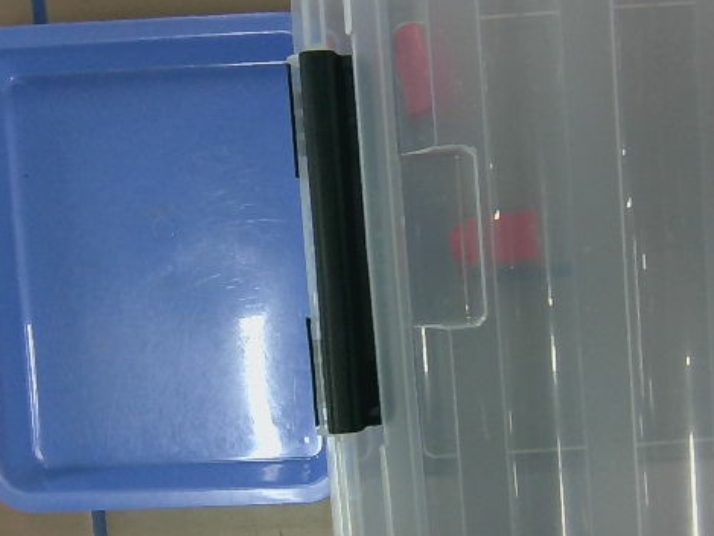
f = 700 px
From this vantage point, how far off is the blue tray at column 134, row 270 in cm? Number only.
51.7
Is the camera closer to the spot at pixel column 250, row 185 than to the spot at pixel column 372, row 308?
No
The spot at pixel column 238, row 213 farther than the spot at pixel column 360, row 300 by in cm? Number only.
17.7
Camera-to-spot at pixel column 160, row 203 range in cm? Number only.
51.5
Give me the depth of the spot at pixel column 172, row 55. Use cm. Number only.
50.4
